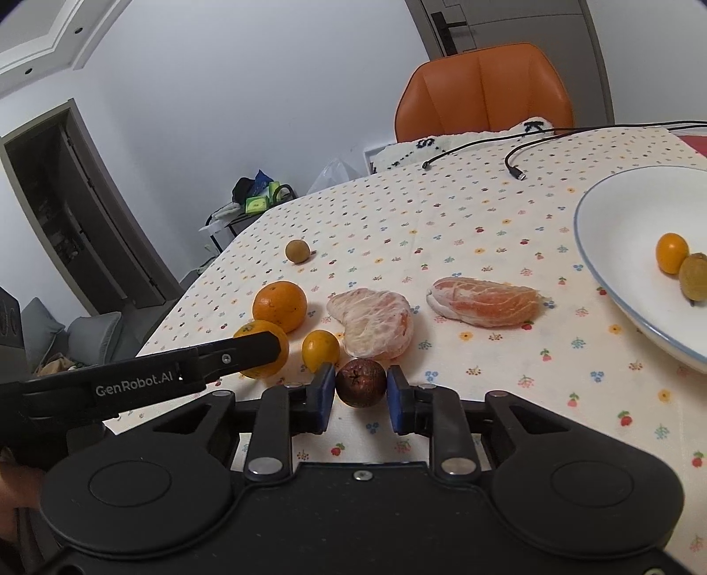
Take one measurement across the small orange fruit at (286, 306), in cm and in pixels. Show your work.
Real size ~ 4.1 cm
Endpoints: (257, 293), (305, 315)
Size in pixels = sqrt((305 - 257)**2 + (315 - 293)**2) = 53 px
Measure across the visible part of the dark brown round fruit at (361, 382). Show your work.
Real size ~ 1.9 cm
Endpoints: (361, 359), (361, 407)
Size in pixels = 407 - 359 = 48 px
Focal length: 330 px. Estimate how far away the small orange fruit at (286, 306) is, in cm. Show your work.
Distance = focal length * real size / size in pixels = 330 * 4.1 / 53 = 25.5 cm
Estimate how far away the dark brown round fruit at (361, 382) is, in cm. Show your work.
Distance = focal length * real size / size in pixels = 330 * 1.9 / 48 = 13.1 cm
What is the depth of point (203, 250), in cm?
244.1
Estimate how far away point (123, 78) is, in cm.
155.6
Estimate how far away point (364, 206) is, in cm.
41.3
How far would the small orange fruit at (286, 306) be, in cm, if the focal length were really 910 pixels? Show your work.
Distance = focal length * real size / size in pixels = 910 * 4.1 / 53 = 70.4 cm
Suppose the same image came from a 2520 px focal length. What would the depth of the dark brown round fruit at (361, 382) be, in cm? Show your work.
Distance = focal length * real size / size in pixels = 2520 * 1.9 / 48 = 99.8 cm
